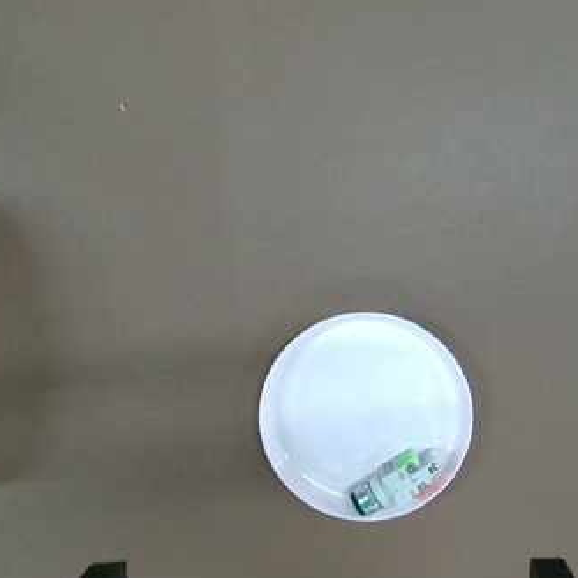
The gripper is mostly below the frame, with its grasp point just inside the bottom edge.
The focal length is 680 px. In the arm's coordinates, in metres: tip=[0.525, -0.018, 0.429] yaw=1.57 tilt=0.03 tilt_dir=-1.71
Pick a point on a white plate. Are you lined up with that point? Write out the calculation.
White plate: at (363, 388)
Spot straight below the gripper: (372, 338)
Gap right in the picture ≈ -0.008 m
Gap up in the picture ≈ -0.045 m
Picture right, in the arm's axes = (cos(yaw), sin(yaw)) = (cos(1.57), sin(1.57)) = (0.001, 1.000)
Picture up, in the arm's axes = (-sin(yaw), cos(yaw)) = (-1.000, 0.001)
Move = gap right × picture right + gap up × picture up = -0.008 × (0.001, 1.000) + (-0.045) × (-1.000, 0.001) = (0.045, -0.008) m
Goal = tip + move = (0.525, -0.018) + (0.045, -0.008) = (0.570, -0.026) m
Distance to move = √(0.045² + (-0.008)²) = 0.046 m
Lined up (within 0.02 m)? 0.046 ≥ 0.02, so no
